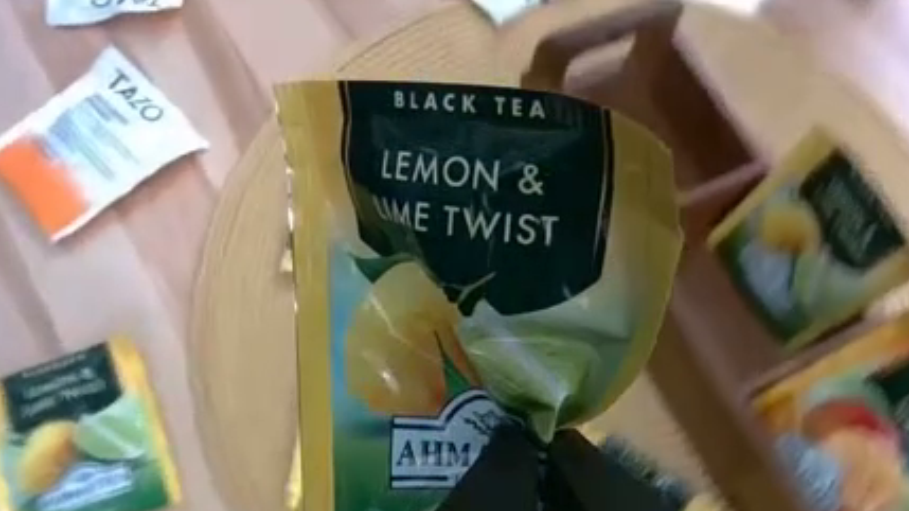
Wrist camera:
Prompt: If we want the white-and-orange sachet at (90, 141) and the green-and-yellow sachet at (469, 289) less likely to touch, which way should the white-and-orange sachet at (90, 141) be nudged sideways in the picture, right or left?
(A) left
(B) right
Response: A

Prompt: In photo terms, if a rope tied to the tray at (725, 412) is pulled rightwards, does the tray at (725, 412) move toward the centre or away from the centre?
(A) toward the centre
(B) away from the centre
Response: B

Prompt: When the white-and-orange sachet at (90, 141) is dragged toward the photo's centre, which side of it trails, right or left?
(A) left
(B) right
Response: A

